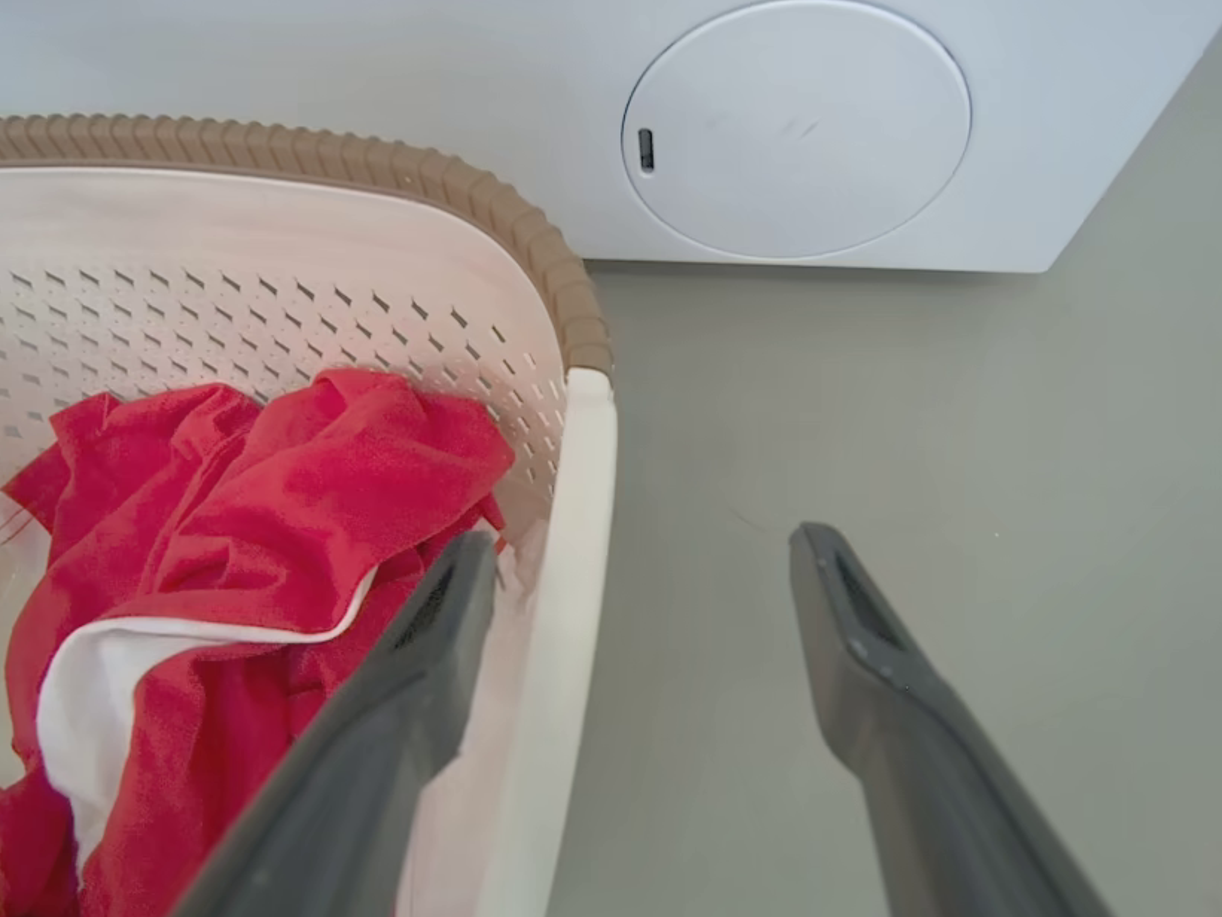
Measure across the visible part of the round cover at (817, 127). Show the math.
Actual size ≈ 10.4 cm
Edges: (622, 127), (971, 127)
Apparent size = 971 - 622 = 349 px
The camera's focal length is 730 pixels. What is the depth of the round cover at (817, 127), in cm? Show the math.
Depth = focal length · actual size / apparent size = 730 · 10.4 / 349 = 21.8 cm
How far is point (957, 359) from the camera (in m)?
0.281
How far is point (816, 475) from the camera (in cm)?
26.9
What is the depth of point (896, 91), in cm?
20.4
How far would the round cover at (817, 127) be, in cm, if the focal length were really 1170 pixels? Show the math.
Depth = focal length · actual size / apparent size = 1170 · 10.4 / 349 = 34.9 cm
